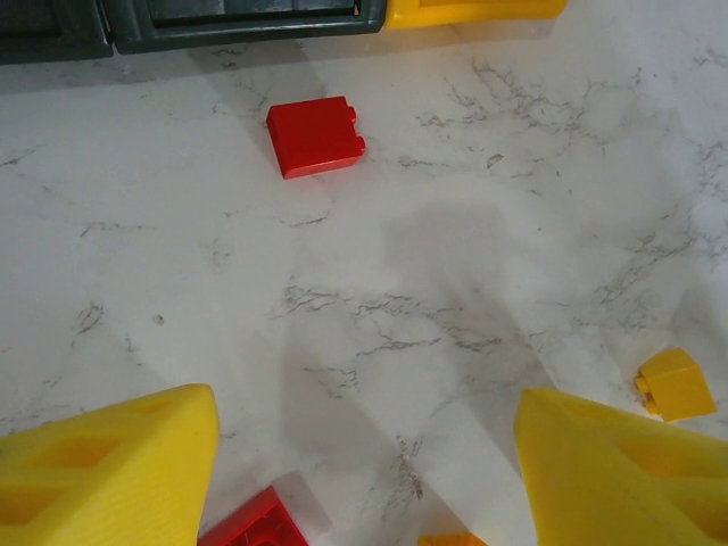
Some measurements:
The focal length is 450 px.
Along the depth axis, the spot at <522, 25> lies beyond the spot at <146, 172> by 8.9 cm.
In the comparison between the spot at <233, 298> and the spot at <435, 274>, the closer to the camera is the spot at <233, 298>.
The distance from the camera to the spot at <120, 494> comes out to 6.1 cm.
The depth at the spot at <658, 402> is 27.2 cm.
